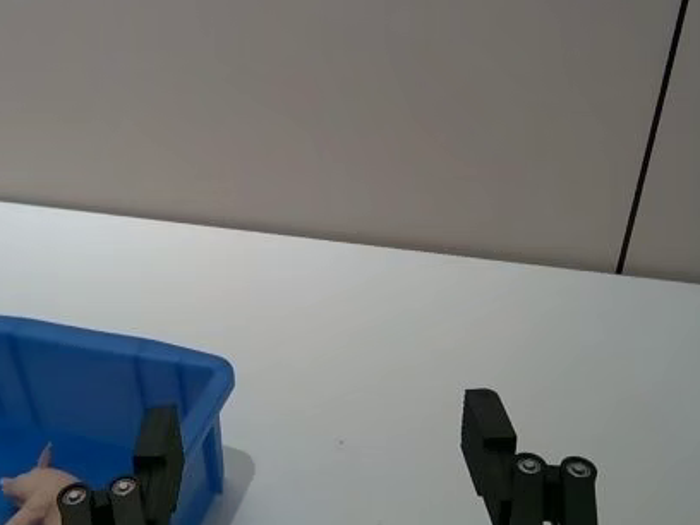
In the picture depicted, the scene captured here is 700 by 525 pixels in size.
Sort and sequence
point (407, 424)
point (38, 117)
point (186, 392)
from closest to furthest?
point (186, 392) → point (407, 424) → point (38, 117)

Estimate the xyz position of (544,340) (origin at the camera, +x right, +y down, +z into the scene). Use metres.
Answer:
(0.129, 0.052, 0.463)

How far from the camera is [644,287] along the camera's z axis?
516 millimetres

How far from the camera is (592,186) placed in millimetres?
511

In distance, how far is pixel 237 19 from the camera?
495 mm

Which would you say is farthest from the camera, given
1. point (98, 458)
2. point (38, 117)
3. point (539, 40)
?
point (38, 117)

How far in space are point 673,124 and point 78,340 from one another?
41.0 cm

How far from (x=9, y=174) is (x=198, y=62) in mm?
232

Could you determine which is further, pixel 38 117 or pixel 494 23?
pixel 38 117

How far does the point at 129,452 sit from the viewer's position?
0.367 metres

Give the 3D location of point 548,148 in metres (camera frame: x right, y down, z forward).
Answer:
(0.144, -0.084, 0.503)

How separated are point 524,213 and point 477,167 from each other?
0.052m

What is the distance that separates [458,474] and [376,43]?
0.298m

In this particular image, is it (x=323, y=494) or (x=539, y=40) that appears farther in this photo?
(x=539, y=40)

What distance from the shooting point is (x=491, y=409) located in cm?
17.1

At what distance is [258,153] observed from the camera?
550 millimetres

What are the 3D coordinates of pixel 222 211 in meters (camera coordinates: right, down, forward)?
(-0.112, -0.044, 0.585)

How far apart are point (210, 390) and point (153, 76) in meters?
0.318

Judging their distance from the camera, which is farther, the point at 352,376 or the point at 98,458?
the point at 352,376

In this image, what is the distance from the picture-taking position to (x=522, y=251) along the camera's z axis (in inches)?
21.68

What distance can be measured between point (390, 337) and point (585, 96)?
216 mm

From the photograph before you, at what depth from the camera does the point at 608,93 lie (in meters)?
0.474

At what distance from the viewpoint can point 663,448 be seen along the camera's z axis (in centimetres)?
38.7
